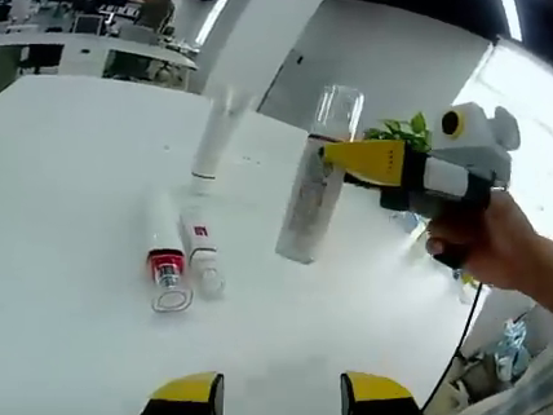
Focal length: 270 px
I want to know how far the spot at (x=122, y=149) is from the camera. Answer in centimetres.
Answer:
It's about 42.9 centimetres away.
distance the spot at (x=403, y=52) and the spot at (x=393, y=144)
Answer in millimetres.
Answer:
Roughly 3003 millimetres.
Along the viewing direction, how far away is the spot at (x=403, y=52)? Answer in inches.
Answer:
91.7 inches, roughly.
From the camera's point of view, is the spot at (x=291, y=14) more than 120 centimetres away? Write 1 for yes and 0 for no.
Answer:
1
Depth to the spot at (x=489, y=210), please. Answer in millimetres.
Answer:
Close to 175 millimetres.
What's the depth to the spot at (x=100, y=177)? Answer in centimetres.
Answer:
It's about 33.9 centimetres away.
